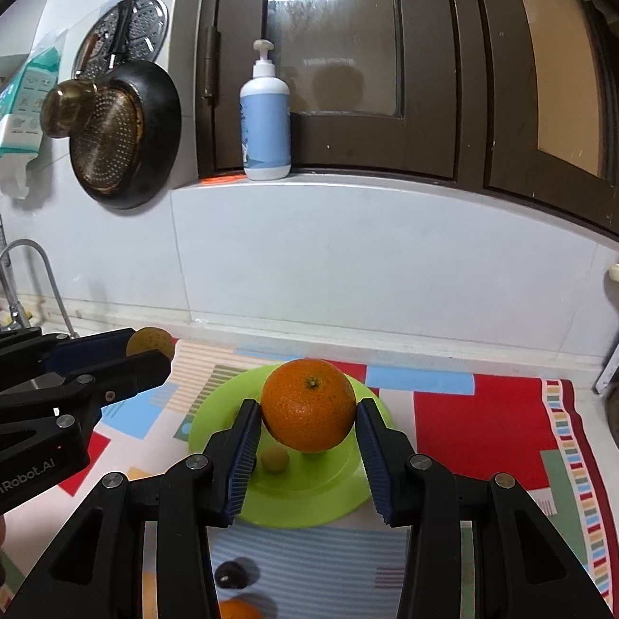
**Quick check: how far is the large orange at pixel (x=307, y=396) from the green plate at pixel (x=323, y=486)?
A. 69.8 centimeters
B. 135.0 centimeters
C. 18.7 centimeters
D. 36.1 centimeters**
C

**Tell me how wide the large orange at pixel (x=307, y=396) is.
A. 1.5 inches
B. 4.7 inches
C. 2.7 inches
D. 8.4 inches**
A

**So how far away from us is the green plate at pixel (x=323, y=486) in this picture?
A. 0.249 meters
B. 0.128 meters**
A

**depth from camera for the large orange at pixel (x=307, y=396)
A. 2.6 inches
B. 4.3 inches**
B

